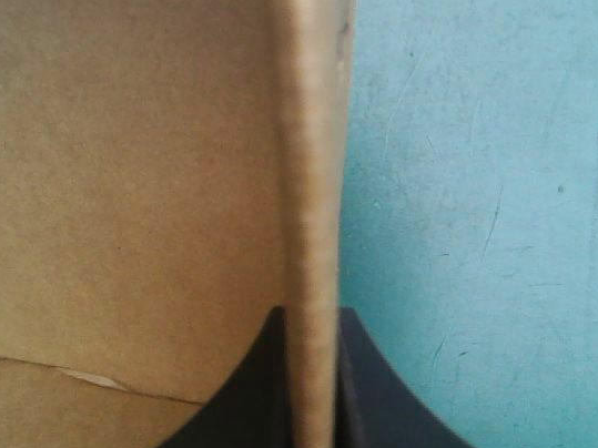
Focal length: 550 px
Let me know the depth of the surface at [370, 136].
around 31.9 cm

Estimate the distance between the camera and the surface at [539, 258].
around 30.5 cm

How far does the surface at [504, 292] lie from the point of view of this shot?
around 30.6 cm

